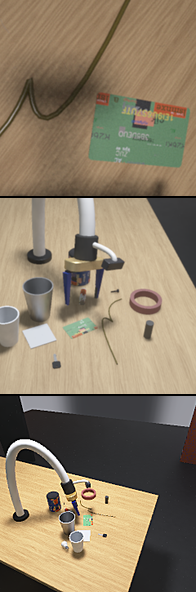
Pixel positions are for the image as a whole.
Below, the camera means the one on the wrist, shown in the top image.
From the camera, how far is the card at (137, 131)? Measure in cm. I'd say 18.8 cm.
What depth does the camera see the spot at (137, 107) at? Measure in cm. 18.9 cm from the camera.
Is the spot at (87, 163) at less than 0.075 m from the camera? no
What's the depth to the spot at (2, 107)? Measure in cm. 16.5 cm.
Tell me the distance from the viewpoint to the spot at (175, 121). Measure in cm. I'd say 19.6 cm.
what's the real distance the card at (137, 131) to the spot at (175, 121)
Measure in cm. Around 3.6 cm, point to point.
